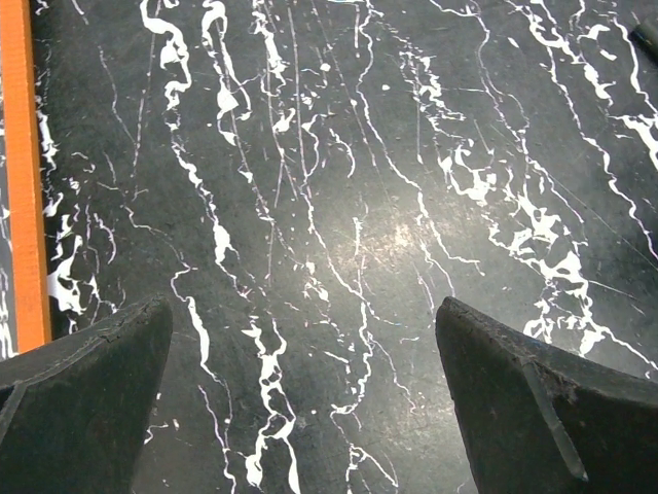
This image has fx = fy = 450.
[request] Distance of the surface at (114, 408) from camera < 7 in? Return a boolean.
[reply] true
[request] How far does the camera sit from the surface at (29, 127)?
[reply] 31.5 cm
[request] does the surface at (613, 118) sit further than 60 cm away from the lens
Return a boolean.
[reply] false
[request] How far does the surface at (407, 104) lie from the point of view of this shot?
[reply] 33.5 cm
